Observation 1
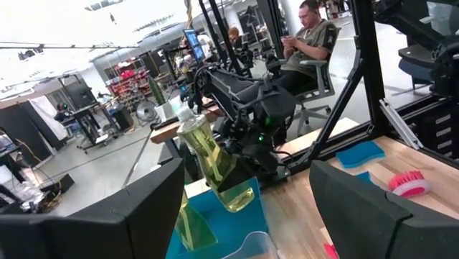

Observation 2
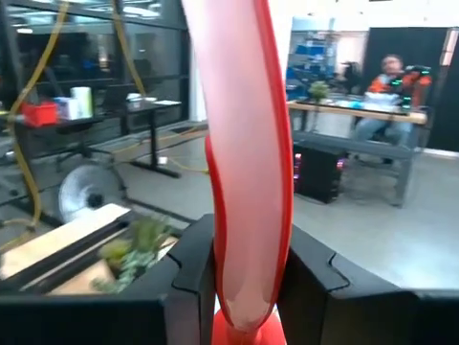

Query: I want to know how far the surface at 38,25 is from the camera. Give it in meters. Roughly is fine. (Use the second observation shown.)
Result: It's 2.9 m away.
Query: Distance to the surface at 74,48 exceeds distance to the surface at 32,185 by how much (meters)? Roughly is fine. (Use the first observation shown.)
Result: Around 0.8 m deeper.
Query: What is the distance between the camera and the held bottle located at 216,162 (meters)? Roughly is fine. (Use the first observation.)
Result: Roughly 0.4 m.
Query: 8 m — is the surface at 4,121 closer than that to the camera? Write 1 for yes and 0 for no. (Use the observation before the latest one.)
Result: 1
